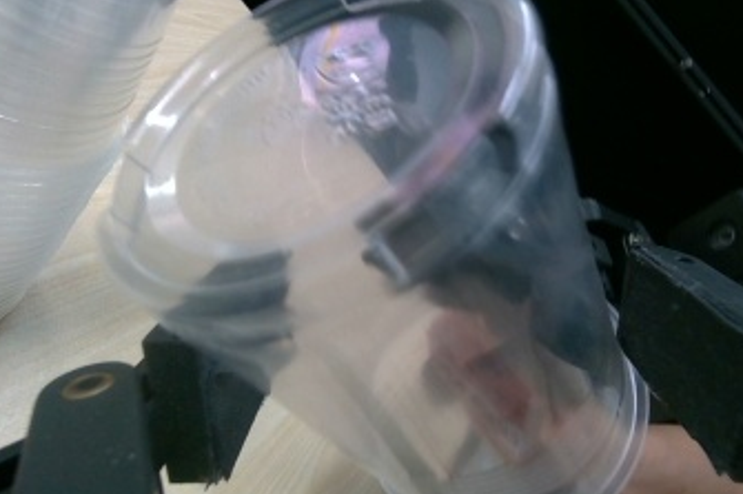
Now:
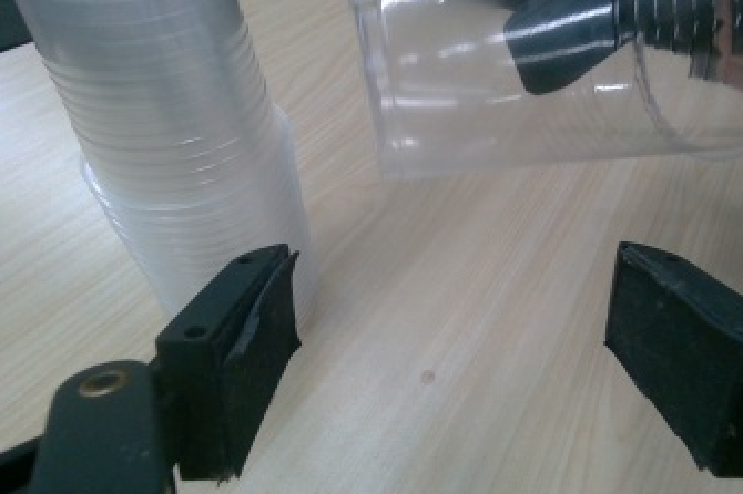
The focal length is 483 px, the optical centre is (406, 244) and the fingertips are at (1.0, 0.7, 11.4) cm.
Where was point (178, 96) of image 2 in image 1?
[31, 54]
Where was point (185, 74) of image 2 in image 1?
[58, 43]
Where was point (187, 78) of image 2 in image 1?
[57, 47]
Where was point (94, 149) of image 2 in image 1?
out of view
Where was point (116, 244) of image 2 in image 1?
out of view
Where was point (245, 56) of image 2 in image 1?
[133, 70]
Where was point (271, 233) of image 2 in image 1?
[19, 230]
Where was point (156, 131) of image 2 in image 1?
out of view
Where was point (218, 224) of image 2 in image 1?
out of view
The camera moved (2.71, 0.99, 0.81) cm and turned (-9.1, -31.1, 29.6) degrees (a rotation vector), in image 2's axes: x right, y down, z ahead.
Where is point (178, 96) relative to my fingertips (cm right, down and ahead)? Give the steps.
In image 1: (31, 54)
Lens distortion: small
Corrected for the turn = (31, 54) rotated by (9.1, 31.1, -29.6) degrees = (284, 134)
Disparity in x = 284 - 178 = 106 px
Pixels from centre = 284 - 406 = -122 px
Depth = (focal length * move right - pixels from centre * move ahead) / disparity = (483 * 2.71 - (-122) * 0.81) / 106 = (1308.93 - (-98.82)) / 106 = 1407.75 / 106 = 13.3 cm
Right of the camera = (x - centre x) * depth / focal length = (178 - 406) * 13.3 / 483 = -6.3 cm
Down from the camera = (y - centre y) * depth / focal length = (96 - 244) * 13.3 / 483 = -4.1 cm
From the fingertips = (right, down, depth) - fingertips = (-6.3, -4.1, 13.3) - (1.0, 0.7, 11.4) = (-7.3, -4.8, 1.9) cm
Between the fingers? no
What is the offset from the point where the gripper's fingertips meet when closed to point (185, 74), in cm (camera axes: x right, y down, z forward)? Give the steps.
In image 1: (58, 43)
Lens distortion: small
Corrected for the turn = (58, 43) rotated by (9.1, 31.1, -29.6) degrees = (293, 115)
Disparity in x = 293 - 185 = 108 px
Pixels from centre = 293 - 406 = -113 px
Depth = (focal length * move right - pixels from centre * move ahead) / disparity = (483 * 2.71 - (-113) * 0.81) / 108 = (1308.93 - (-91.53)) / 108 = 1400.46 / 108 = 13.0 cm
Right of the camera = (x - centre x) * depth / focal length = (185 - 406) * 13.0 / 483 = -5.9 cm
Down from the camera = (y - centre y) * depth / focal length = (74 - 244) * 13.0 / 483 = -4.6 cm
From the fingertips = (right, down, depth) - fingertips = (-5.9, -4.6, 13.0) - (1.0, 0.7, 11.4) = (-6.9, -5.3, 1.6) cm
Between the fingers? no
